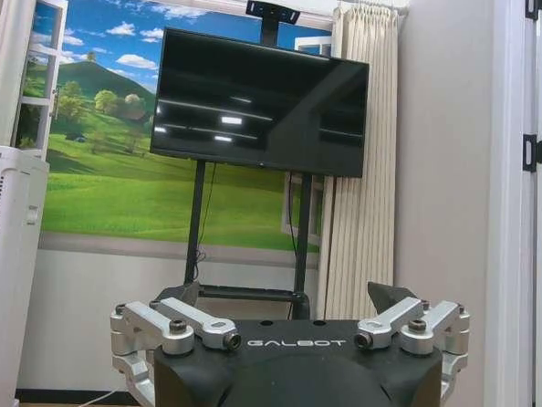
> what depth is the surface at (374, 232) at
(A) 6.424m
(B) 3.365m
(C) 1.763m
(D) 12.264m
(C) 1.763m
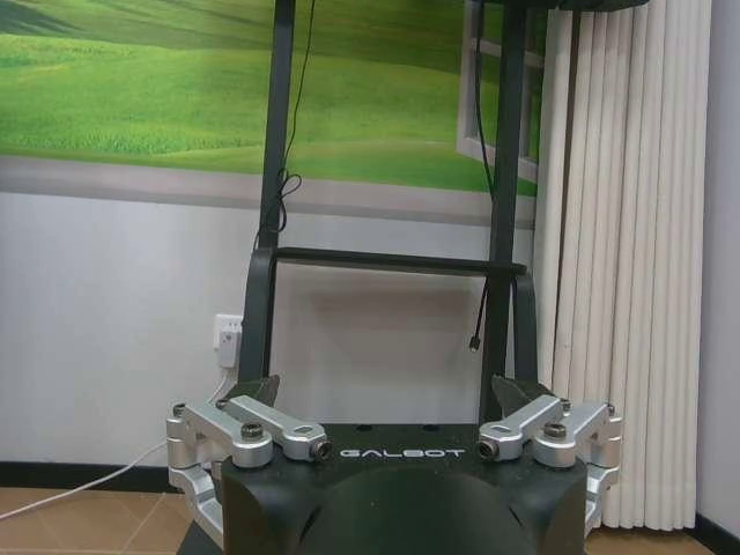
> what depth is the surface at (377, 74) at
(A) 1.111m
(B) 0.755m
(A) 1.111m
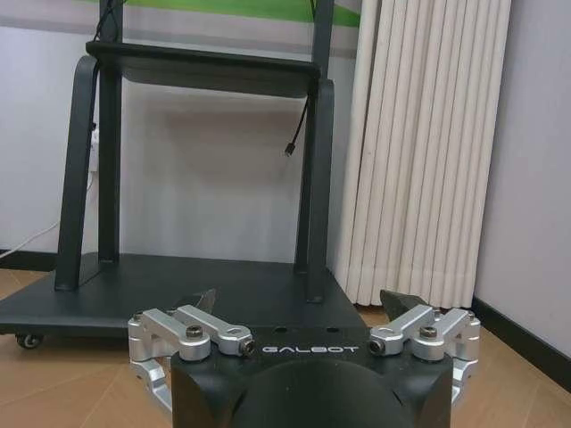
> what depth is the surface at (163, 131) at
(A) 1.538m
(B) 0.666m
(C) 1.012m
(C) 1.012m
